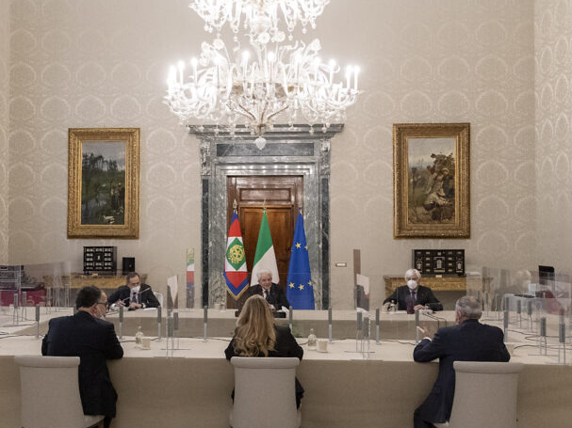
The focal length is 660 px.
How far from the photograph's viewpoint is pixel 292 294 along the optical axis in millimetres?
10103

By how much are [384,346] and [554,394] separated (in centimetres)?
131

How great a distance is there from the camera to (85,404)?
4569 millimetres

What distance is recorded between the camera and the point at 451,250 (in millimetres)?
10379

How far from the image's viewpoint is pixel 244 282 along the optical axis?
10098mm

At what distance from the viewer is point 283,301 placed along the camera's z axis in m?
8.32

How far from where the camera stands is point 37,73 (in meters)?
11.1

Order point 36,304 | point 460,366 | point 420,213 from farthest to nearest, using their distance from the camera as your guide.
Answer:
point 420,213
point 36,304
point 460,366

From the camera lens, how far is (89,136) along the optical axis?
1097cm

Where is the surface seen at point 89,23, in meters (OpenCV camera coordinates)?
(-3.32, -3.24, 11.02)

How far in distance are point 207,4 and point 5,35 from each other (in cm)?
574

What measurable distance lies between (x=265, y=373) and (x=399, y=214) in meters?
6.78

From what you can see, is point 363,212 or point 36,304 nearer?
point 36,304

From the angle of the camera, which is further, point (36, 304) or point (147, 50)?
point (147, 50)

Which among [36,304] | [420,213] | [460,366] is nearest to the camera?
[460,366]

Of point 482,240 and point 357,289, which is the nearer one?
point 357,289

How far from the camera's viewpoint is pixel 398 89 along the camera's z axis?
1082 centimetres

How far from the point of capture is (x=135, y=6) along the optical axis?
1097 cm

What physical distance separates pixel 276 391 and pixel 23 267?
630 centimetres

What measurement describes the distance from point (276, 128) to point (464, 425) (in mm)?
7153

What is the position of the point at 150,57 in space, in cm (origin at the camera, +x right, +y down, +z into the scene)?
(-227, -262, 1092)

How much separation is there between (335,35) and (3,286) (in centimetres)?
659

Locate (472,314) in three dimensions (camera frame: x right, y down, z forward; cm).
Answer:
(131, 71, 467)
